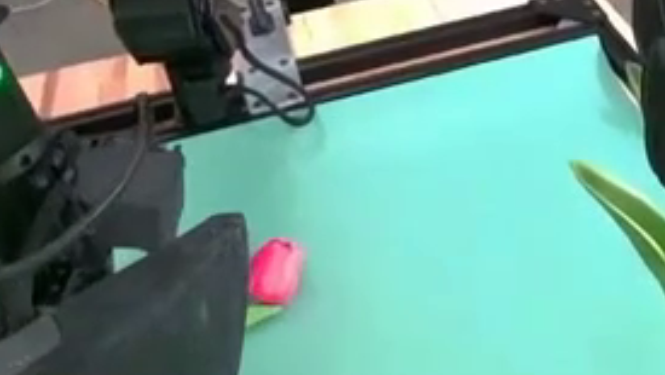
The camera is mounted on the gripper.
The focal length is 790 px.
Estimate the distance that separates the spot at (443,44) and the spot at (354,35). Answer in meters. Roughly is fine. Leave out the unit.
0.10
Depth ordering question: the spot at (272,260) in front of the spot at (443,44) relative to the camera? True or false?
True
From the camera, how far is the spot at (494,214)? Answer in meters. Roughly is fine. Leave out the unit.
0.59
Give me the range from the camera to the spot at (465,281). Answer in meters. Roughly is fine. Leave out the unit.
0.56
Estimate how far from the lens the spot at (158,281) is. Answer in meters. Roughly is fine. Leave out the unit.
0.08
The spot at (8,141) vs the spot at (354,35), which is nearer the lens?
spot at (8,141)
